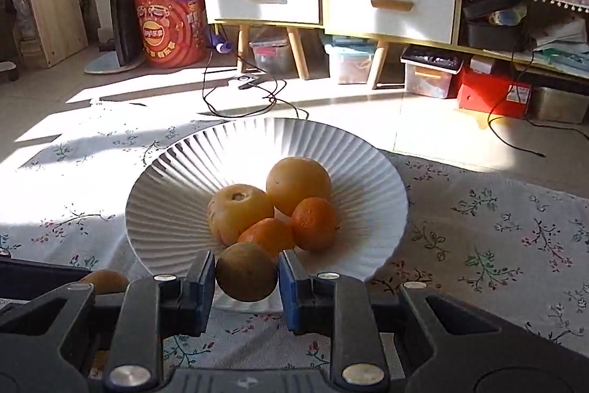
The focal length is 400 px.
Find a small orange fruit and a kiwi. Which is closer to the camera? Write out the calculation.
Small orange fruit: at (315, 225), depth ≈ 25.3 cm
Kiwi: at (247, 276), depth ≈ 13.4 cm
Compare the depths: 13.4 < 25.3
Closer: kiwi
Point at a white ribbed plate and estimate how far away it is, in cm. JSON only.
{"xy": [167, 201], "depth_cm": 30.9}
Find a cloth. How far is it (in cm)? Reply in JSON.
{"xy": [561, 295], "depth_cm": 21.7}
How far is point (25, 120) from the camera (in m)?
1.253
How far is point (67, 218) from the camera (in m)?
0.333
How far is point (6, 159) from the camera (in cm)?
105.0
